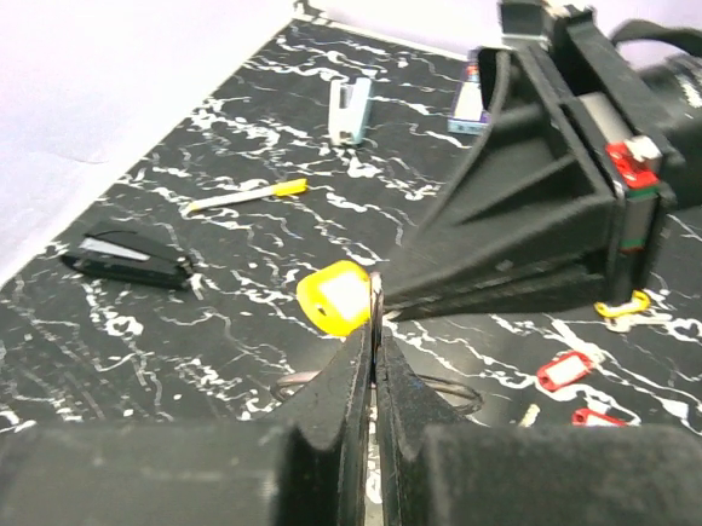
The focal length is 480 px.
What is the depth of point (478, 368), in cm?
42.7
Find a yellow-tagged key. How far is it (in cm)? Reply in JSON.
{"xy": [644, 301], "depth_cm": 43.6}
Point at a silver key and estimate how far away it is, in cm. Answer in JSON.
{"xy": [622, 323], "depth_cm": 43.0}
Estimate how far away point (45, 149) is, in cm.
54.7
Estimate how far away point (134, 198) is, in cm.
59.6
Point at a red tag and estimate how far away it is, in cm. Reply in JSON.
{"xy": [567, 369], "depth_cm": 41.0}
